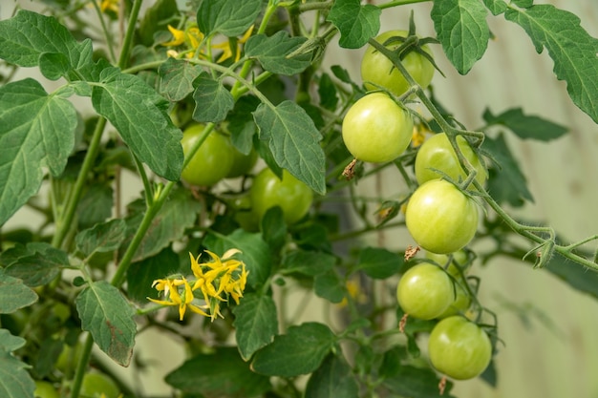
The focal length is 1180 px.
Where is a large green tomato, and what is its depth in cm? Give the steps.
Position in the image: (388, 71)
Opposite edges: (361, 65), (433, 69)
Size in the image = sqrt((433 - 361)^2 + (69 - 65)^2) = 72 px
Actual size ≈ 4.8 cm
Distance from the camera = focal length * actual size / size in the image = 1180 * 4.8 / 72 = 78.7 cm
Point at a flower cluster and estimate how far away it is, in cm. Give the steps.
Position in the image: (206, 283)
Opposite edges: (153, 302), (246, 271)
Size in the image = sqrt((246 - 153)^2 + (302 - 271)^2) = 98 px
Actual size ≈ 6.8 cm
Distance from the camera = focal length * actual size / size in the image = 1180 * 6.8 / 98 = 81.9 cm
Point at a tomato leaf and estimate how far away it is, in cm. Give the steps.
Position in the image: (140, 121)
Opposite edges: (102, 72), (180, 176)
Size in the image = sqrt((180 - 102)^2 + (176 - 72)^2) = 130 px
Actual size ≈ 7.9 cm
Distance from the camera = focal length * actual size / size in the image = 1180 * 7.9 / 130 = 71.7 cm
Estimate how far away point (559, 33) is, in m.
0.74
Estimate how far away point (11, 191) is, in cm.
68.2
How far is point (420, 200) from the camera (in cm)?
74.0
